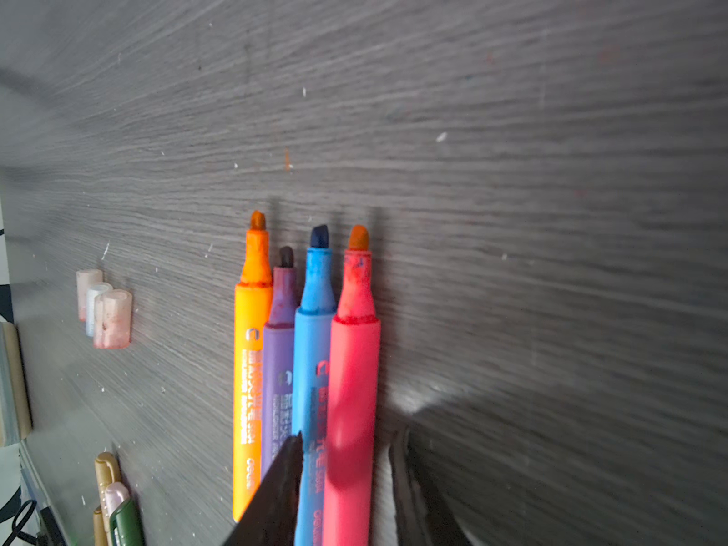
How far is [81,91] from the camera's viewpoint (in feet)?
0.707

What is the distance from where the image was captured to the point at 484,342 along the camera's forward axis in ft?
0.266

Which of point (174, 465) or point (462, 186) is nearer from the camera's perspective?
point (462, 186)

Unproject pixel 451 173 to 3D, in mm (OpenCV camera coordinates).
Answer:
(23, -25, 82)

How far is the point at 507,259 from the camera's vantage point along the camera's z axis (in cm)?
7.7

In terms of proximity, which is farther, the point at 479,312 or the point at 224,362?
the point at 224,362

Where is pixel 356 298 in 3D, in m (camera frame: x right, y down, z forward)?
(-0.003, 0.007, 0.089)

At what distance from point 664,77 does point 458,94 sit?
3.8 cm

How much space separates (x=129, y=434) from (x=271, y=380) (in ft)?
0.662

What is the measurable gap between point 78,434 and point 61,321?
0.114 metres

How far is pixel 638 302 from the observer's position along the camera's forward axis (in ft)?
0.212

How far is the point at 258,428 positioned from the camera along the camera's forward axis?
117mm

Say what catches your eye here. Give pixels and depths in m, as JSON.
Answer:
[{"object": "pink pen", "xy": [352, 368], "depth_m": 0.090}]

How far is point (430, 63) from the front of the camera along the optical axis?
0.082 m

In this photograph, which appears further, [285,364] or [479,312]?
[285,364]

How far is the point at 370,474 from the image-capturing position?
0.098 meters

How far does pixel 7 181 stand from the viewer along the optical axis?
0.408 metres

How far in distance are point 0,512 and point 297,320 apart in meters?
0.896
